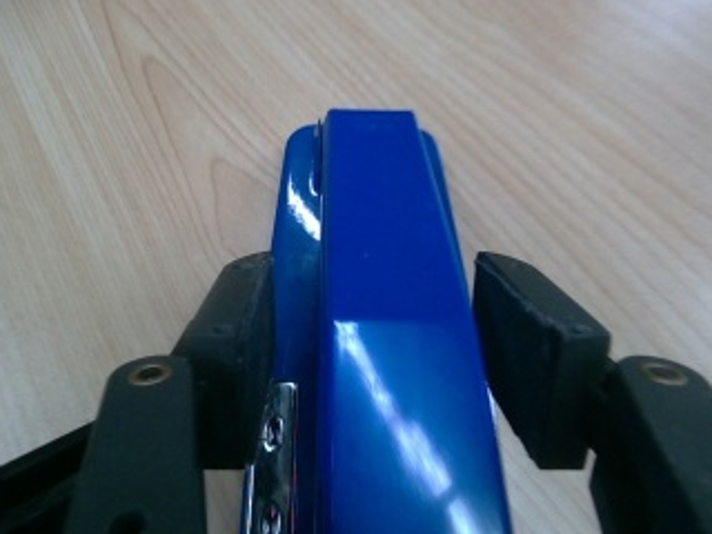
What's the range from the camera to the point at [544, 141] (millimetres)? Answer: 173 mm.
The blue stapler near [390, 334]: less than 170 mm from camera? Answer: Yes.
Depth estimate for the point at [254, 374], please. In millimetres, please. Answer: 75 mm.
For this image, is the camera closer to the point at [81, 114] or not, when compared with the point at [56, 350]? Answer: No.
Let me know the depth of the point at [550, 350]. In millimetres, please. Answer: 71 mm.
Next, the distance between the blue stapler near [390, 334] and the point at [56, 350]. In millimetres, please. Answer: 101 mm.
